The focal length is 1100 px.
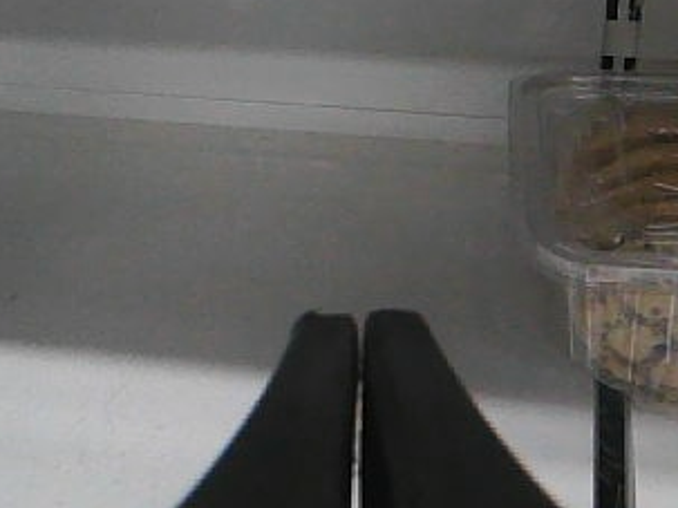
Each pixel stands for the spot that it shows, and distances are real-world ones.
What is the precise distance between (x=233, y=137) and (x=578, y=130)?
9.82 inches

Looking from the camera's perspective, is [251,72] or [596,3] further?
[251,72]

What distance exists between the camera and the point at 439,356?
105mm

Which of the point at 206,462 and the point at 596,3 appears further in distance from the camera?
the point at 596,3

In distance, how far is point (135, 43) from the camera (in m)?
0.66

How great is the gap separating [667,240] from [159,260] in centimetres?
26.5

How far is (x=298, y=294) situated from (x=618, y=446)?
0.552 ft

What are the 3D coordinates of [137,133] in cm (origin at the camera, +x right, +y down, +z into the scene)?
(-12.3, -7.4, 67.7)

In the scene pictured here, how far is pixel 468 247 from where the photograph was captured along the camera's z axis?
56.0 centimetres

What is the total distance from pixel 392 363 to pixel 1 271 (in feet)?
1.65

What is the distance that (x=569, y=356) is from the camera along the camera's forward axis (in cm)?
49.3

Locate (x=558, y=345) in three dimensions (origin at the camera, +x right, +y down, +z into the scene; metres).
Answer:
(0.098, 0.041, 0.500)

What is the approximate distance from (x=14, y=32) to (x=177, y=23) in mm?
110

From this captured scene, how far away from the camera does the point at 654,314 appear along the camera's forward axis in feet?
1.39

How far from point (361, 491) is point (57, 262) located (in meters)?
0.49

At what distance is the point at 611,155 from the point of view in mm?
463

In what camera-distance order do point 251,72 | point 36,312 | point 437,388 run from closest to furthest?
point 437,388
point 36,312
point 251,72

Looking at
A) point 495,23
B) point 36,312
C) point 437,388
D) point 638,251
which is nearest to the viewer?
point 437,388

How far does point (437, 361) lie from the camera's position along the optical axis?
10.6cm

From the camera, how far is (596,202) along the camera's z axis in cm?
43.7

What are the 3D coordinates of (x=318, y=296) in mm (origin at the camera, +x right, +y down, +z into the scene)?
(-9, 20, 539)

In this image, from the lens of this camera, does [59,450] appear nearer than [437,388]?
No

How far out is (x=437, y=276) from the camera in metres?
0.54
